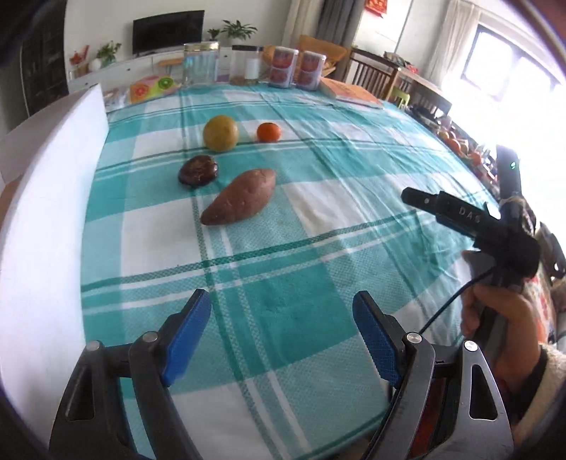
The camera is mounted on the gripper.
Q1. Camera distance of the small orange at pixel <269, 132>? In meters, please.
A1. around 0.289 m

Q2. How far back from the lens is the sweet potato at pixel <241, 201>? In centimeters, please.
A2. around 18.2 cm

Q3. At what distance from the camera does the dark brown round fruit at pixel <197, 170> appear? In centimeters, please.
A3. around 20.8 cm

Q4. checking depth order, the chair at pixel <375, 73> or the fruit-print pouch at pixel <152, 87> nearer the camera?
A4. the fruit-print pouch

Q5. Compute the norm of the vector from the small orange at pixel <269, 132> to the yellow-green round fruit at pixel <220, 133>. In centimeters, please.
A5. around 7.8 cm

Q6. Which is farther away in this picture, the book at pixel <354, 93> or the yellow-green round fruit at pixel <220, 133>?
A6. the book

